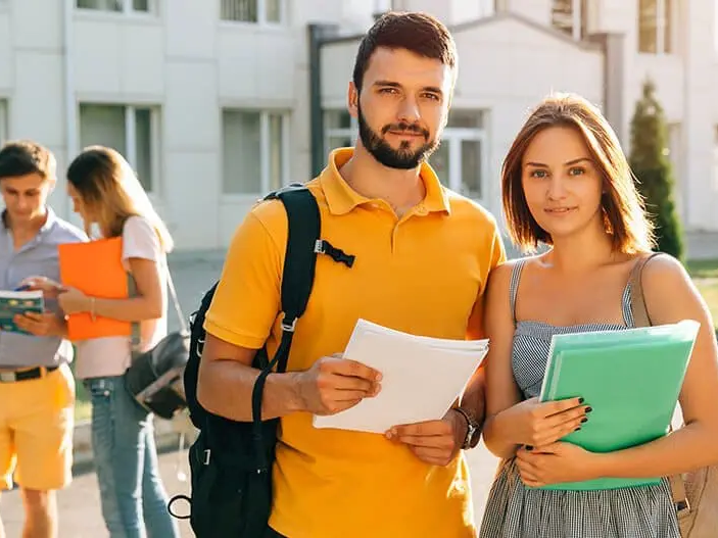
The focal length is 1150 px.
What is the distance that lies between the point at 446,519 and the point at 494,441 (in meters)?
0.25

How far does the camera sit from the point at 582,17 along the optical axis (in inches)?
1207

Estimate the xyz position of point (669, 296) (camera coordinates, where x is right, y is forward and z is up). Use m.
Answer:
(0.71, 2.64, -0.06)

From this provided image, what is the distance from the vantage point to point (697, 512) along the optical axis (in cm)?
273

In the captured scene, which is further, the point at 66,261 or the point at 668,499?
the point at 66,261

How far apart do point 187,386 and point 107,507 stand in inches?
78.4

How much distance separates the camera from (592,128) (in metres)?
2.77

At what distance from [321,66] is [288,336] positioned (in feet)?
74.1

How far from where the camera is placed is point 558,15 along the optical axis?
29980mm

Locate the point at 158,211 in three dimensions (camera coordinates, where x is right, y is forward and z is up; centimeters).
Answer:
(-396, 2263, 113)

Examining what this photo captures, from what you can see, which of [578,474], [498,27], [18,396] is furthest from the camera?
[498,27]

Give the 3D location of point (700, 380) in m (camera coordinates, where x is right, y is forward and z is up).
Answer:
(0.77, 2.61, -0.25)

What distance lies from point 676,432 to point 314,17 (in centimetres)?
2336

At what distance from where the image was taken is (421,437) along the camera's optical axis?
2.67 metres

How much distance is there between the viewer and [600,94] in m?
27.9

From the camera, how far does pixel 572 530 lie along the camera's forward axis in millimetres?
2689

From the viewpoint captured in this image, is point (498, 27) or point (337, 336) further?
point (498, 27)

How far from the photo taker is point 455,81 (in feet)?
9.44

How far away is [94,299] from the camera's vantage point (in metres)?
4.75

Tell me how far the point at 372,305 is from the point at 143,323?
2366 mm

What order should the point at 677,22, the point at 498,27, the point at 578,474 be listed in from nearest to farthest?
the point at 578,474, the point at 498,27, the point at 677,22

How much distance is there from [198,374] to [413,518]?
632 mm

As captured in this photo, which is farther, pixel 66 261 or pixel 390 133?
pixel 66 261
